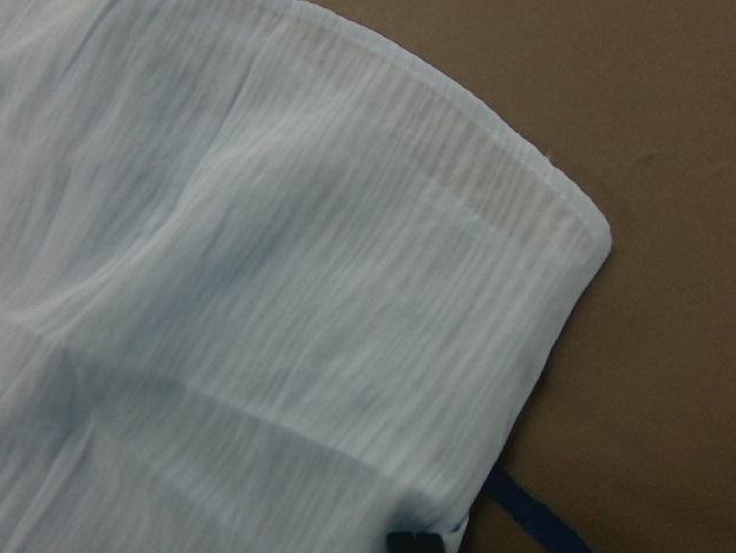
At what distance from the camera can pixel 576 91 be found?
0.176m

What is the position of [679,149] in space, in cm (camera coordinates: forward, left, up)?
(16.5, -9.6, 3.9)

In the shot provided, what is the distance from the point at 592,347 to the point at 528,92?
0.086m

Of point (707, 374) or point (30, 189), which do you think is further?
point (30, 189)

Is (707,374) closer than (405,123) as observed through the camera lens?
Yes

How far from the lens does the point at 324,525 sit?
0.161 meters

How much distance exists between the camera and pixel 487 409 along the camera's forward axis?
16.0cm

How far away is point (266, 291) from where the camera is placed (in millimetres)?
181

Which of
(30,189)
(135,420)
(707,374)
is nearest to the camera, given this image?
(707,374)

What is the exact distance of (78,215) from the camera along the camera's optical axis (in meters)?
0.200

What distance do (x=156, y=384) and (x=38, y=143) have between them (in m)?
0.108

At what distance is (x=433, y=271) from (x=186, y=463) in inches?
3.97

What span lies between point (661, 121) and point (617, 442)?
0.325ft

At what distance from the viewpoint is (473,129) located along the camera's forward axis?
0.180m

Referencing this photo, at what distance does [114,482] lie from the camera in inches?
6.98

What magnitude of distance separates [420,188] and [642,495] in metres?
0.111

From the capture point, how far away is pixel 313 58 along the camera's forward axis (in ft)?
0.644

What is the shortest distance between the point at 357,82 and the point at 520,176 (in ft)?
0.221

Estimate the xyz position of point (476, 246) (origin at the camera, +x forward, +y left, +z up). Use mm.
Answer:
(171, -34, 10)

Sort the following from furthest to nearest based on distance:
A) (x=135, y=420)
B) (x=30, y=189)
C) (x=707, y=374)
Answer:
(x=30, y=189), (x=135, y=420), (x=707, y=374)

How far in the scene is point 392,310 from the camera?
173mm

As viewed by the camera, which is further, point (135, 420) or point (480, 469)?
point (135, 420)

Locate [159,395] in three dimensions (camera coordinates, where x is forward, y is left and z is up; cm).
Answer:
(17.9, 6.9, -4.0)
